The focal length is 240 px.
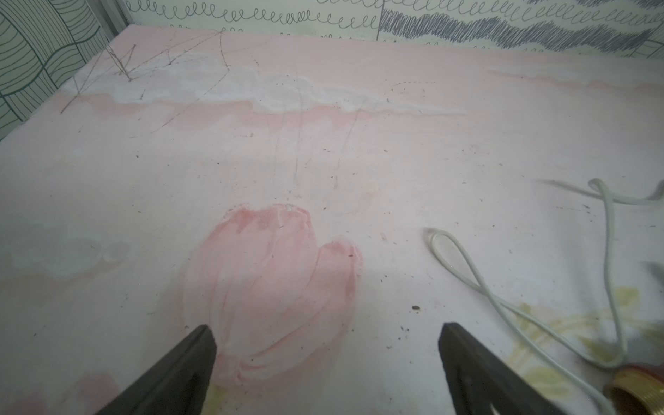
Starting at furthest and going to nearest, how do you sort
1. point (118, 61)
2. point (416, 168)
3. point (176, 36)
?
point (176, 36), point (118, 61), point (416, 168)

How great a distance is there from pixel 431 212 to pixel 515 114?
0.582ft

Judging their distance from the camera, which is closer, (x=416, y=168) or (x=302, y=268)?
(x=302, y=268)

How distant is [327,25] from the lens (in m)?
0.357

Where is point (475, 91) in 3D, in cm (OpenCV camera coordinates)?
(17.2, -13.1, 28.6)

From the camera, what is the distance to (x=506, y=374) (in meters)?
0.069

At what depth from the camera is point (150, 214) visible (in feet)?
0.562

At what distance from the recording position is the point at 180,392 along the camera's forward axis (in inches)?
3.03

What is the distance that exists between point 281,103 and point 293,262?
0.167 metres

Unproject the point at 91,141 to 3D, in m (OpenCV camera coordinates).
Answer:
(-0.214, -0.055, 0.206)

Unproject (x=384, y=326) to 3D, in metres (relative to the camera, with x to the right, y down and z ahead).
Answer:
(0.031, 0.066, 0.142)

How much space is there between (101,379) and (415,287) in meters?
0.178

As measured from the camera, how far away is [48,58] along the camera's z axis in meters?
0.273

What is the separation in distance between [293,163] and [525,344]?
0.638 ft

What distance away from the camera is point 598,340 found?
0.472 ft

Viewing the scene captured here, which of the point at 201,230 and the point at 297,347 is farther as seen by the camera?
the point at 201,230

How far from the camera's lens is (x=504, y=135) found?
9.63 inches

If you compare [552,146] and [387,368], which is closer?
[387,368]

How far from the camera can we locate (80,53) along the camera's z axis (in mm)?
310

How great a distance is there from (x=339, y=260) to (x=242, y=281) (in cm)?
6.4

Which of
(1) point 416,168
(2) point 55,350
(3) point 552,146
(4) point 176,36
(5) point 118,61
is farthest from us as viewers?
(4) point 176,36

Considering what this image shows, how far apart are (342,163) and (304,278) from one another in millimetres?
100

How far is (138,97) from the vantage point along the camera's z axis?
0.796 ft
